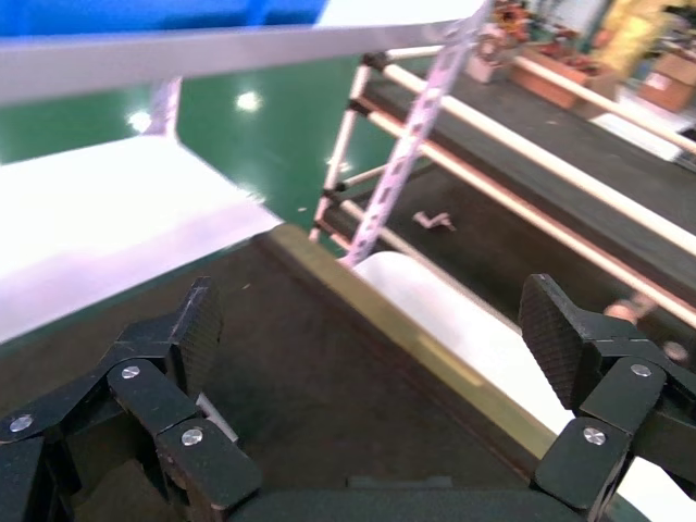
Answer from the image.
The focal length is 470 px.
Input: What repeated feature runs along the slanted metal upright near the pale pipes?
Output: A row of slotted holes
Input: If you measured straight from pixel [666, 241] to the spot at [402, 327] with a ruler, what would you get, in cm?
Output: About 70.7 centimetres.
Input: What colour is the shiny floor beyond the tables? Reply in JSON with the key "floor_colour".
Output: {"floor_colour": "green"}
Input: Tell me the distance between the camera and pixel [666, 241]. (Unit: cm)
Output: About 93.0 centimetres.
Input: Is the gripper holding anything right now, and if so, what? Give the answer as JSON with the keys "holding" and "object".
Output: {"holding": false, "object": null}
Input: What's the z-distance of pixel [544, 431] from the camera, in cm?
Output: About 46.9 centimetres.
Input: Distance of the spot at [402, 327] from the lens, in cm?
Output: About 51.8 centimetres.
